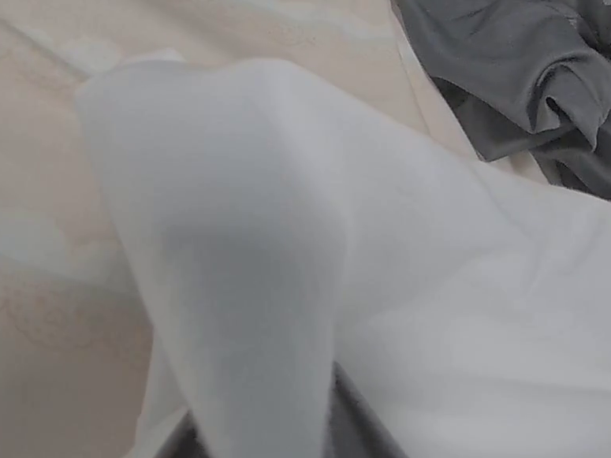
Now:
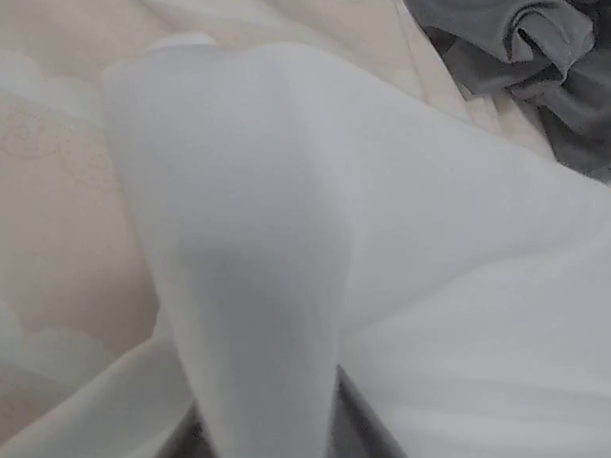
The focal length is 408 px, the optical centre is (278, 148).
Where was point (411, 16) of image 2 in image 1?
[416, 61]
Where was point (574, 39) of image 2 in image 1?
[604, 96]
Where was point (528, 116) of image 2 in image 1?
[545, 169]
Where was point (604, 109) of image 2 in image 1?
out of view
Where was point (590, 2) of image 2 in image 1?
out of view
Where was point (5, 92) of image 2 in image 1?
out of view
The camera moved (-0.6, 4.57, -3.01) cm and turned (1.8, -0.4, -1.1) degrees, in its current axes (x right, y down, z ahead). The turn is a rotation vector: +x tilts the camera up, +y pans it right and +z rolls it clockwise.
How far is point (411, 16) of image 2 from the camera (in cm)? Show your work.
Same point in image 1: (416, 61)
Lens distortion: too large to triangulate
Depth ≈ 24.7 cm
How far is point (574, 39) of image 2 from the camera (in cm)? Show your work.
Same point in image 1: (604, 96)
Lens distortion: too large to triangulate
Depth ≈ 20.1 cm
